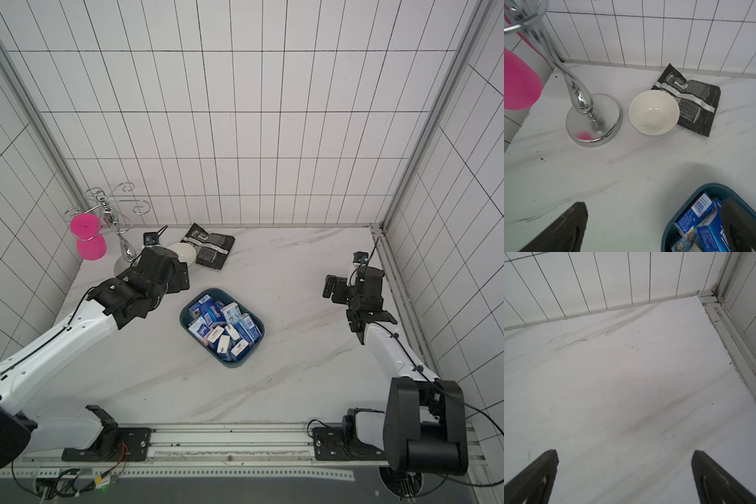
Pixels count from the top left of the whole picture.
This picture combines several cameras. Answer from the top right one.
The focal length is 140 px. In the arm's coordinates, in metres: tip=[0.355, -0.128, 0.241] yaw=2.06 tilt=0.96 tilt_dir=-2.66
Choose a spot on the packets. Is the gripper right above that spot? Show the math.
Packets: pixel (695, 213)
Where the gripper would land: (648, 207)
Offset right in the picture ~ 0.080 m
Offset up in the picture ~ -0.010 m
Picture right, in the arm's axes = (cos(yaw), sin(yaw)) = (cos(2.06), sin(2.06)) = (-0.470, 0.883)
Picture up, in the arm's axes = (-sin(yaw), cos(yaw)) = (-0.883, -0.470)
Move = offset right * picture right + offset up * picture up = 0.080 * (-0.470, 0.883) + (-0.010) * (-0.883, -0.470) = (-0.029, 0.075) m
Target = tip + move = (0.355, -0.128) + (-0.029, 0.075) = (0.326, -0.053) m
Distance to move = sqrt((-0.029)**2 + 0.075**2) = 0.080 m
Lined up (within 0.02 m)? 0.080 >= 0.02, so no
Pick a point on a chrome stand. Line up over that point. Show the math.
Chrome stand: pixel (593, 122)
Where the gripper would land: (648, 207)
Offset right in the picture ~ -0.141 m
Offset up in the picture ~ 0.182 m
Picture right, in the arm's axes = (cos(yaw), sin(yaw)) = (cos(2.06), sin(2.06)) = (-0.470, 0.883)
Picture up, in the arm's axes = (-sin(yaw), cos(yaw)) = (-0.883, -0.470)
Move = offset right * picture right + offset up * picture up = -0.141 * (-0.470, 0.883) + 0.182 * (-0.883, -0.470) = (-0.094, -0.210) m
Target = tip + move = (0.355, -0.128) + (-0.094, -0.210) = (0.261, -0.338) m
Distance to move = sqrt((-0.094)**2 + (-0.210)**2) = 0.230 m
Already lined up (within 0.02 m)? 0.230 >= 0.02, so no
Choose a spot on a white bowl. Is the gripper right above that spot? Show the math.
White bowl: pixel (653, 112)
Where the gripper would land: (648, 207)
Offset right in the picture ~ 0.013 m
Offset up in the picture ~ 0.210 m
Picture right, in the arm's axes = (cos(yaw), sin(yaw)) = (cos(2.06), sin(2.06)) = (-0.470, 0.883)
Picture up, in the arm's axes = (-sin(yaw), cos(yaw)) = (-0.883, -0.470)
Move = offset right * picture right + offset up * picture up = 0.013 * (-0.470, 0.883) + 0.210 * (-0.883, -0.470) = (-0.192, -0.087) m
Target = tip + move = (0.355, -0.128) + (-0.192, -0.087) = (0.163, -0.215) m
Distance to move = sqrt((-0.192)**2 + (-0.087)**2) = 0.211 m
Lined up (within 0.02 m)? 0.211 >= 0.02, so no
